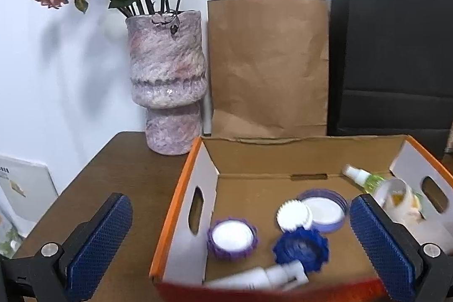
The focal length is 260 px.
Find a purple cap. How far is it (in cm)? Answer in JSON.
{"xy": [232, 238], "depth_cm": 24.5}
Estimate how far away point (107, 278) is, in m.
0.204
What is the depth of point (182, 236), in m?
0.212
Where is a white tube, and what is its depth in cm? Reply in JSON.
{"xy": [263, 277], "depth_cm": 19.4}
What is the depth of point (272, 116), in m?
0.434
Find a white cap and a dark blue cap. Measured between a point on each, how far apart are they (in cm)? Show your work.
White cap: at (295, 214), depth: about 28.9 cm
Dark blue cap: at (299, 249), depth: about 21.5 cm
Offset across the image: about 1.3 cm
Depth offset = 28.9 - 21.5 = 7.4 cm
Distance = sqrt(offset across the image^2 + depth offset^2) = sqrt(1.3^2 + 7.4^2) = 7.5 cm
